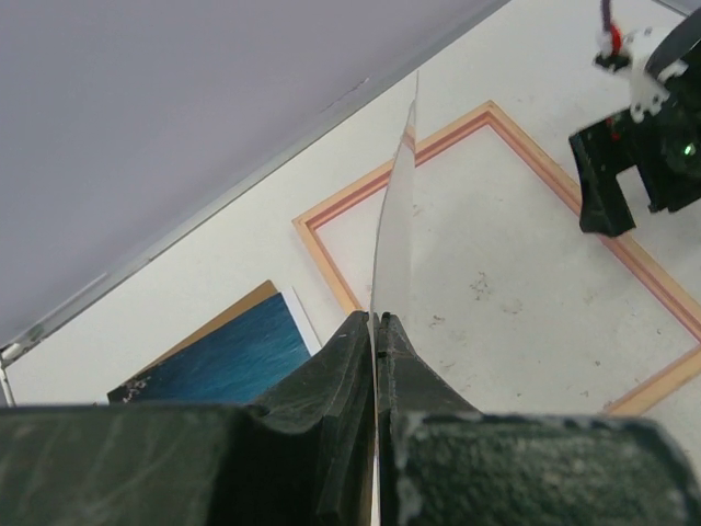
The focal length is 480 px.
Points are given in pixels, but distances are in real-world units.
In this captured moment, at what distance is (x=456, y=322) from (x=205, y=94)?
0.43m

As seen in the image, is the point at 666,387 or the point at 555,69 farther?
the point at 555,69

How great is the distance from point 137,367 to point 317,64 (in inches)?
19.32

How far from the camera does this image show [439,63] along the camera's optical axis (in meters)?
0.75

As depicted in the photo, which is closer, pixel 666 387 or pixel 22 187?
pixel 666 387

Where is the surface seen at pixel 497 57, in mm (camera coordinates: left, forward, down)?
(-232, 725, -322)

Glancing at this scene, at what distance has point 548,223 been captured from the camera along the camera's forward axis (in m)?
0.59

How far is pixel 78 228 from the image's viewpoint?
0.68 m

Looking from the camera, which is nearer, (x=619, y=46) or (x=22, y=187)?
(x=619, y=46)

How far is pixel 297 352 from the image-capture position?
60.4cm

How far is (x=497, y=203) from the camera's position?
0.62m

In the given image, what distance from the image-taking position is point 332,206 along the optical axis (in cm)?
67.4

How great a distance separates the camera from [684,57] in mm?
282

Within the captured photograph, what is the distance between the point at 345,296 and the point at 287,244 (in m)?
0.12

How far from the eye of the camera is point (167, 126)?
63.8cm

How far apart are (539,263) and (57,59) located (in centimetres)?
57.8

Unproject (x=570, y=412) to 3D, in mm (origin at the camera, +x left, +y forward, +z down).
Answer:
(-238, 489, 162)

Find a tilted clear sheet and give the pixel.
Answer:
(397, 219)
